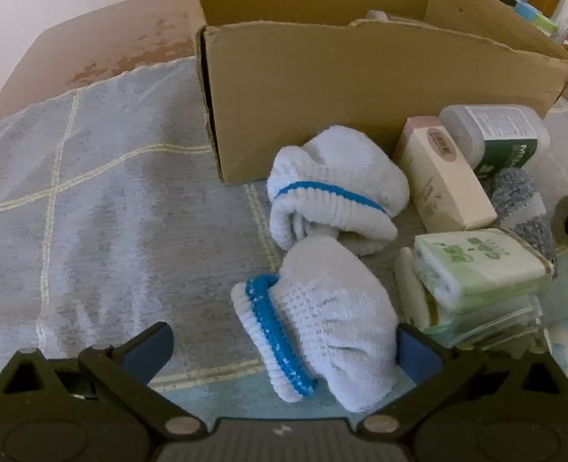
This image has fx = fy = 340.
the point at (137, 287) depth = 16.6 cm
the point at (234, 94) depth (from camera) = 15.3 cm
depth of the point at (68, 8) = 75.2 cm
